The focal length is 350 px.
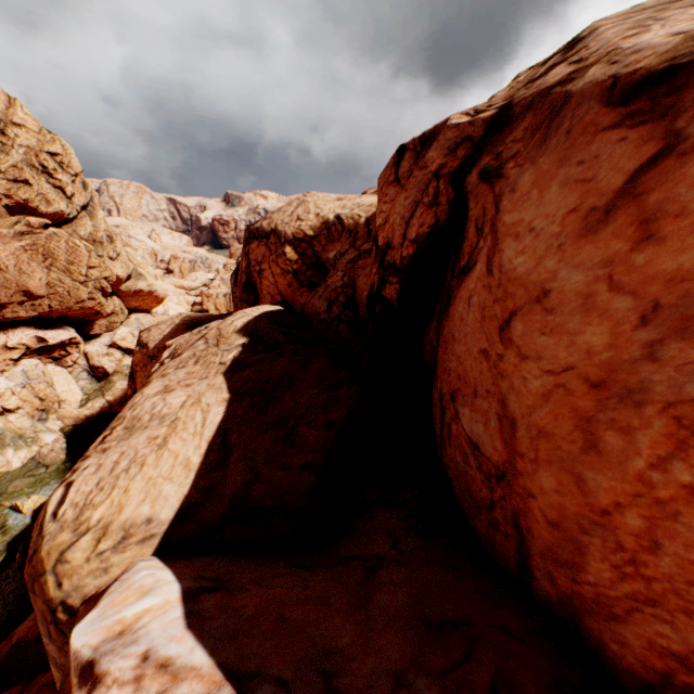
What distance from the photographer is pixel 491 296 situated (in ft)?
24.1

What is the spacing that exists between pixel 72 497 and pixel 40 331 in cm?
3889

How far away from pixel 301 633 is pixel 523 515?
397 centimetres

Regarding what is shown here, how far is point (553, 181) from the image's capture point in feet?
19.4

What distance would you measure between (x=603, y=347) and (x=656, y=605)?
3.09 meters

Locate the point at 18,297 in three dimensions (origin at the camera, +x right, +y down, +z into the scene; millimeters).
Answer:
(-32347, -4865, 34219)

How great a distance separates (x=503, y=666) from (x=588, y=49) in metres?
11.2

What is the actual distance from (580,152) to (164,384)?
1397cm

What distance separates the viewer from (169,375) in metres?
13.7

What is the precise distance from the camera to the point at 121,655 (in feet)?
16.2

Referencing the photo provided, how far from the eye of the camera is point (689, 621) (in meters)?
3.85

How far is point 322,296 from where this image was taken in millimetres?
17203

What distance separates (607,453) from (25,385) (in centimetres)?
4649

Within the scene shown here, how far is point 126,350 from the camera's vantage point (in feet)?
149

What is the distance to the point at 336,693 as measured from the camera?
14.4ft

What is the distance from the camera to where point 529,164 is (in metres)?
6.59

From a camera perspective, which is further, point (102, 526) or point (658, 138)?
point (102, 526)

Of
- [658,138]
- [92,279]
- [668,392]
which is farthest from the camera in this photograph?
[92,279]

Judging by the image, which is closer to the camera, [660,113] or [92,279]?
[660,113]

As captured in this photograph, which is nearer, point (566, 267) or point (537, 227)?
point (566, 267)

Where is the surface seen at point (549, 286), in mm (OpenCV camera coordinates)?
(3299, -982, 5660)

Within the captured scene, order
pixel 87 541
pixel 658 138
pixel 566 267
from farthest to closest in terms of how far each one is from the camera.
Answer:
1. pixel 87 541
2. pixel 566 267
3. pixel 658 138

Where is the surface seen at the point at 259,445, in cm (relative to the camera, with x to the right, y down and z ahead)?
(-252, 283, 1001)
